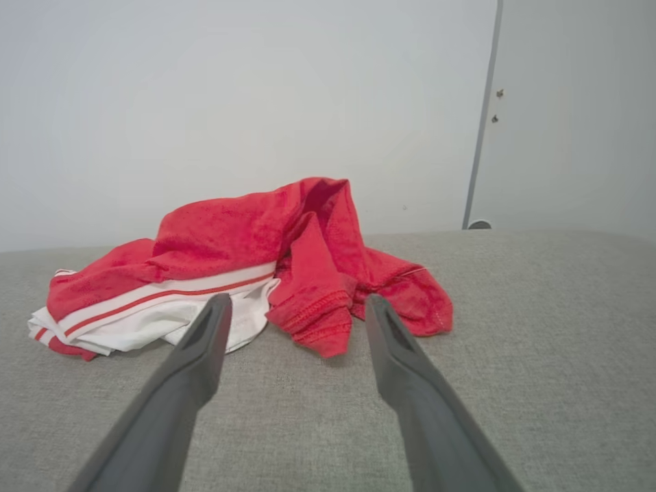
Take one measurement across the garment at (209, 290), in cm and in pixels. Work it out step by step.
True size ≈ 24.1 cm
Edge pixels: (56, 323), (384, 253)
Size in the image = sqrt((384 - 56)^2 + (323 - 253)^2) = 335 px
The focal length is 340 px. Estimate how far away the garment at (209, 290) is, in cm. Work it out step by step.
Depth = focal length * true size / size in the image = 340 * 24.1 / 335 = 24.5 cm
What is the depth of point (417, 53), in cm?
45.9
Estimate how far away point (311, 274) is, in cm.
22.4
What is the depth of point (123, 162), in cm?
55.2
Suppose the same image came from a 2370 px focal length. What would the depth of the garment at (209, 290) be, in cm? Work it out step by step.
Depth = focal length * true size / size in the image = 2370 * 24.1 / 335 = 170.5 cm
